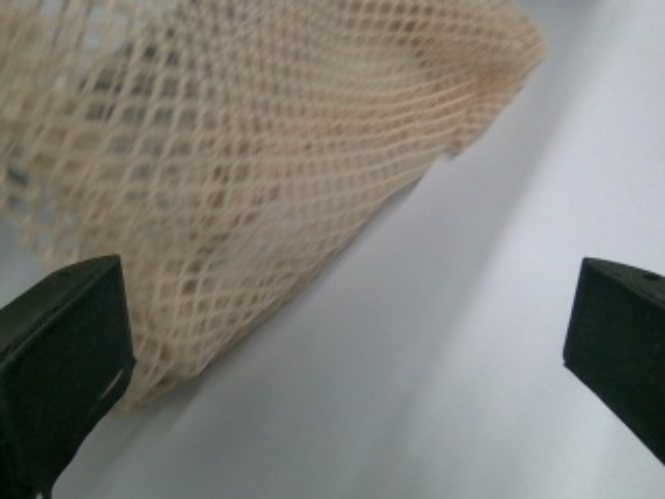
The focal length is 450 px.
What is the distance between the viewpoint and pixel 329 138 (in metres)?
0.184

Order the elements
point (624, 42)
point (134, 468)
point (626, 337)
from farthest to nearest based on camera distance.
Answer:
point (624, 42)
point (134, 468)
point (626, 337)

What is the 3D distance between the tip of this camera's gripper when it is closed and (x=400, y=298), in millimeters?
64

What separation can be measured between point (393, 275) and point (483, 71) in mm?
107

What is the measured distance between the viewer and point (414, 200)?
0.197 meters

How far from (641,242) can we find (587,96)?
3.34 inches

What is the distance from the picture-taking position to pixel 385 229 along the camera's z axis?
7.46 inches

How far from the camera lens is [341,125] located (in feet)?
0.616

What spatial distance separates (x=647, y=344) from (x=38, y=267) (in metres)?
0.210

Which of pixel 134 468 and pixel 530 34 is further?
pixel 530 34

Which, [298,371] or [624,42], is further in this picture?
[624,42]

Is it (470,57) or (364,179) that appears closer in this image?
(364,179)

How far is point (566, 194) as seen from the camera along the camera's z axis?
196 millimetres

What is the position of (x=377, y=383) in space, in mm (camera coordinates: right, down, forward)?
(15, 46, 156)

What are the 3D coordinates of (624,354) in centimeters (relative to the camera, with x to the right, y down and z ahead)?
(5.0, 1.8, 8.1)

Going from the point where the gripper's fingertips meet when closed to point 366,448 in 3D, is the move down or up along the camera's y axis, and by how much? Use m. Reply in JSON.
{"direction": "down", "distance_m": 0.056}

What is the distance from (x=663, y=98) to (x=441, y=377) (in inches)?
7.13

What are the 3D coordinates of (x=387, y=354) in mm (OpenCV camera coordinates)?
(19, 37, 161)

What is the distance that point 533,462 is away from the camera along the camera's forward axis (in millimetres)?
142

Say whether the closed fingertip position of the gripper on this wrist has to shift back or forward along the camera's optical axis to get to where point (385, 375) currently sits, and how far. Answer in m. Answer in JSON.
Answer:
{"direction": "forward", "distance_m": 0.044}

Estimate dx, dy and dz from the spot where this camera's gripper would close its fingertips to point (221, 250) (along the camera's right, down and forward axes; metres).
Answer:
(-0.043, -0.007, 0.047)

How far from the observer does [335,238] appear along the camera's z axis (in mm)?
177

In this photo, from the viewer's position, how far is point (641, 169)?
20.2cm

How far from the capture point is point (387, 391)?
15.5cm

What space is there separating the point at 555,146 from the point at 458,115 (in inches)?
1.83

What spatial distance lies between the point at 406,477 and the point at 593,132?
17.5 cm

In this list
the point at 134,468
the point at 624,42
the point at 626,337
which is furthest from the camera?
the point at 624,42
